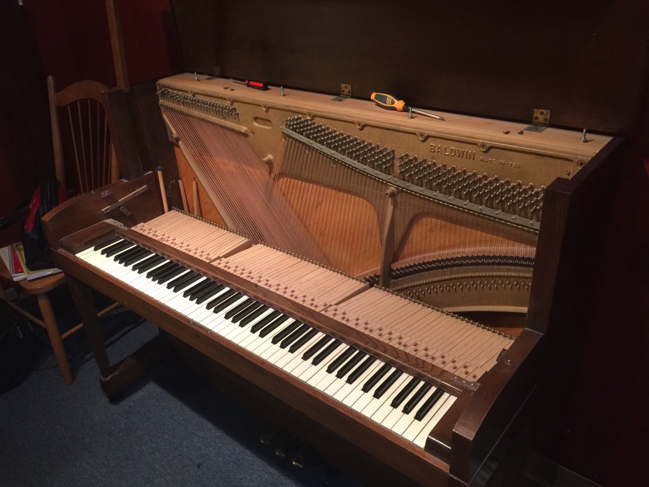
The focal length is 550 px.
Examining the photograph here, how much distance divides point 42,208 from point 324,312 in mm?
1862

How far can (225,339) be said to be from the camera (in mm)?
1770

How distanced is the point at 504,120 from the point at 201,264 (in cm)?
115

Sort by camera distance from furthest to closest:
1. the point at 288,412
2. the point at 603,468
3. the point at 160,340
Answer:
the point at 160,340 → the point at 288,412 → the point at 603,468

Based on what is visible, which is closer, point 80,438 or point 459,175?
point 459,175

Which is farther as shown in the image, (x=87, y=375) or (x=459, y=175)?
(x=87, y=375)

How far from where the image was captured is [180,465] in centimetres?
244

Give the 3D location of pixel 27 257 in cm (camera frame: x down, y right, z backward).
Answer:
(7, -149, -277)

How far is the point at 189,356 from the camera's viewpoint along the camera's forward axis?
2.89m

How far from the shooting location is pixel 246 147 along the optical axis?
2.04 m

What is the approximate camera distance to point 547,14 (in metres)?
1.33

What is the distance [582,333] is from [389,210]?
2.52 ft

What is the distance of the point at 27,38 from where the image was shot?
10.4ft

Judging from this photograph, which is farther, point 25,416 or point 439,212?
point 25,416

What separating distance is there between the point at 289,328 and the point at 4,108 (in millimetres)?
2458

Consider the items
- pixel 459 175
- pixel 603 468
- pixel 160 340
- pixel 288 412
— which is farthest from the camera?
pixel 160 340

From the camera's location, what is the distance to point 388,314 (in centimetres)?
172

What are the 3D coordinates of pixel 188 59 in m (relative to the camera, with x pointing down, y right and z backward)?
(-0.77, -0.57, -2.30)

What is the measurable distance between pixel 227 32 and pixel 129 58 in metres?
0.92

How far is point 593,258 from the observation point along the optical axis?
1.63 m

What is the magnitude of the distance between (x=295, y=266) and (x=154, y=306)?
0.53 m

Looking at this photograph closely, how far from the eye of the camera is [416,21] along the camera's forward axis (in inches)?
61.3

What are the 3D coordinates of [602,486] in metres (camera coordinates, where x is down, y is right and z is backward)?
(0.92, 1.05, -2.08)
